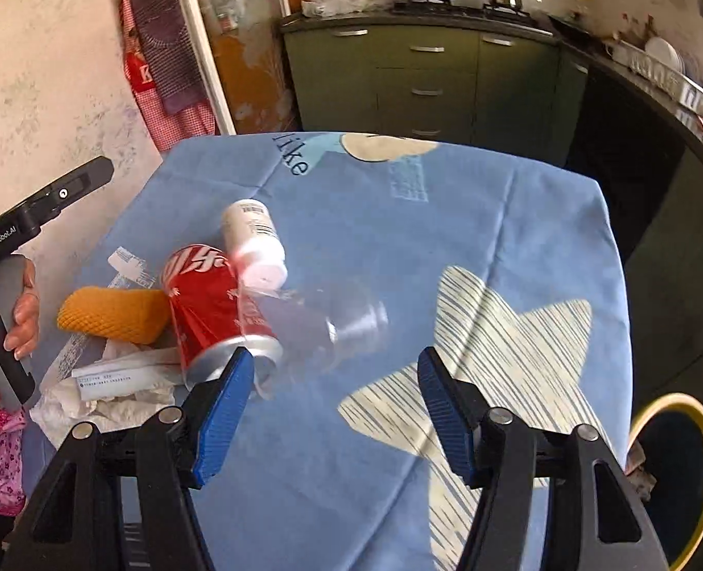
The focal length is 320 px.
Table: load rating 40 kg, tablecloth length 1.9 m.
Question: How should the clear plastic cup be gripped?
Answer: Gently, to avoid crushing it.

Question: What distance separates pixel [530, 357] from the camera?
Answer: 20.3 centimeters

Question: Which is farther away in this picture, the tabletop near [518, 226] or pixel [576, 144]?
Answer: Pixel [576, 144]

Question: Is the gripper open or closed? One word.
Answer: Open

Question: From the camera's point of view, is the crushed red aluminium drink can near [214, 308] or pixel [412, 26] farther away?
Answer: Pixel [412, 26]

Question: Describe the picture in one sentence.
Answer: An open gripper faces a table with a blue star-patterned cloth, holding a red can, a white bottle, a clear plastic cup, an orange sponge-like item and some crumpled tissue, with green kitchen cabinets behind.

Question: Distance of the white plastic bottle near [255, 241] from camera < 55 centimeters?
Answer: Yes

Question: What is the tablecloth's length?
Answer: The tablecloth's length is 1.9 m.

